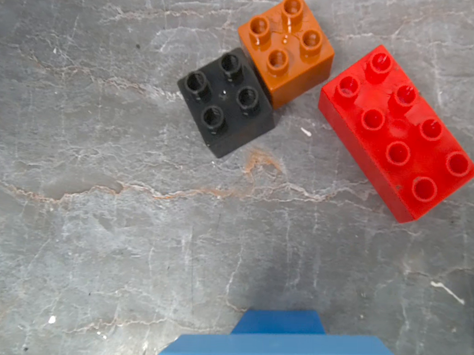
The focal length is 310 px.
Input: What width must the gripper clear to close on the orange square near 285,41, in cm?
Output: 3.0 cm
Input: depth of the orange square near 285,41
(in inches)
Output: 5.2 in
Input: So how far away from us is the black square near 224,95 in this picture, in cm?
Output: 13.1 cm
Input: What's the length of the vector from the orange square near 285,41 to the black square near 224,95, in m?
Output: 0.034 m
